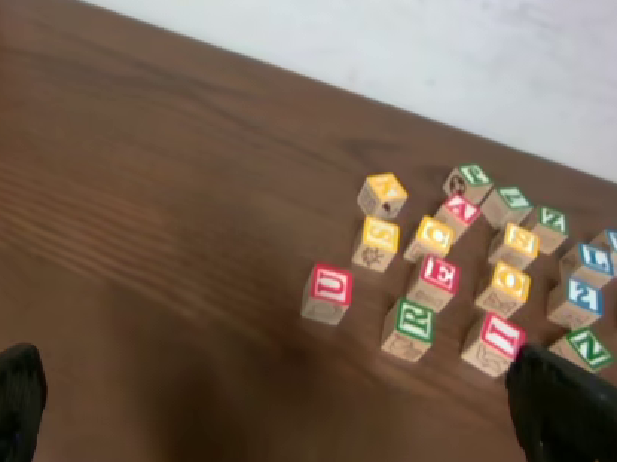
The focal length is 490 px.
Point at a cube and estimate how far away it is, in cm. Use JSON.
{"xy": [495, 336], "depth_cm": 35.3}
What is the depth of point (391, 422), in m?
0.327
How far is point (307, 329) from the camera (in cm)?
36.2
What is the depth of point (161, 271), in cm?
37.2
